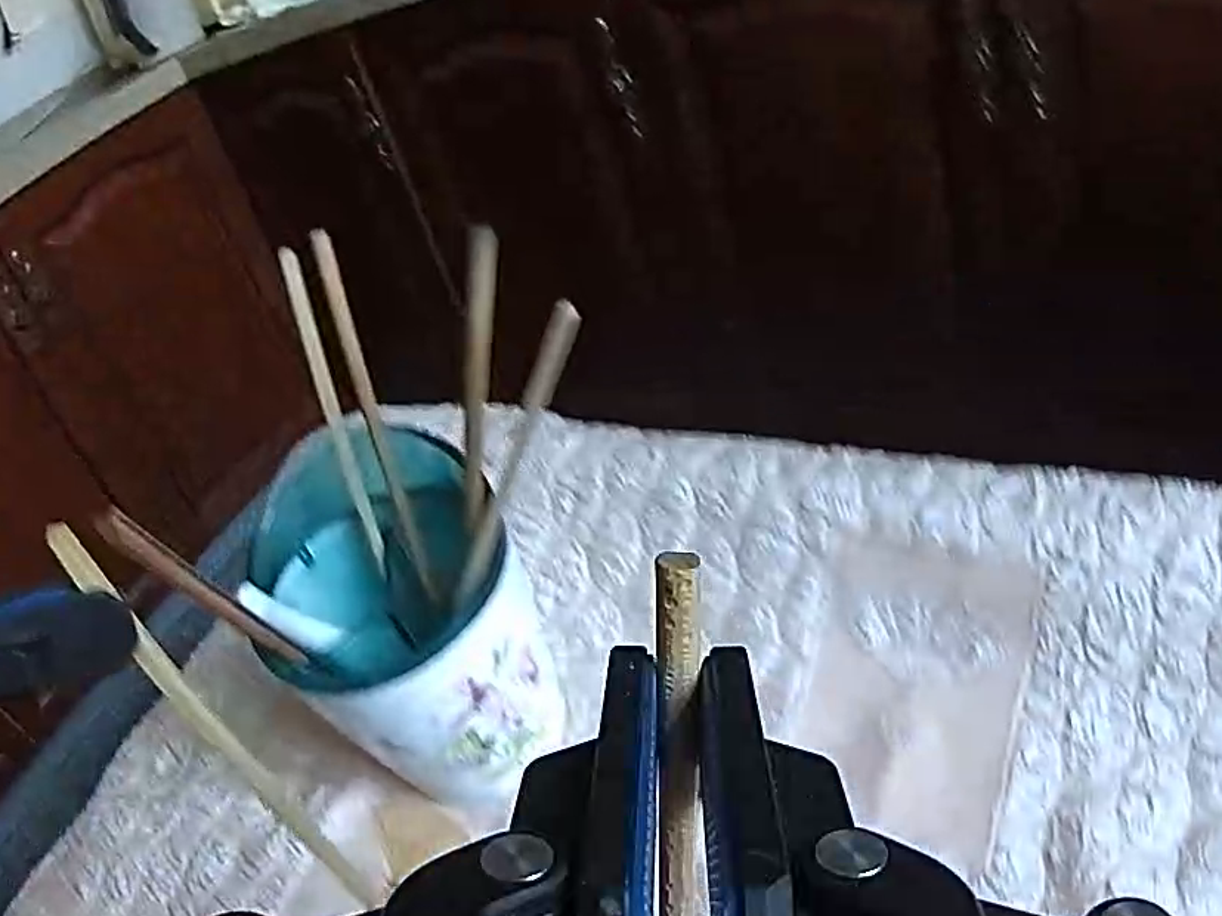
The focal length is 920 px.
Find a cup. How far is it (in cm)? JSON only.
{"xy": [454, 701], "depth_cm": 34.3}
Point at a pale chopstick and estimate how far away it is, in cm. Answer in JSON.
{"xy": [364, 387], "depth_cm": 39.3}
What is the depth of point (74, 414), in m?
1.146
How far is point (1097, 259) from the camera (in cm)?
86.0
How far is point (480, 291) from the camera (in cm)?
31.6
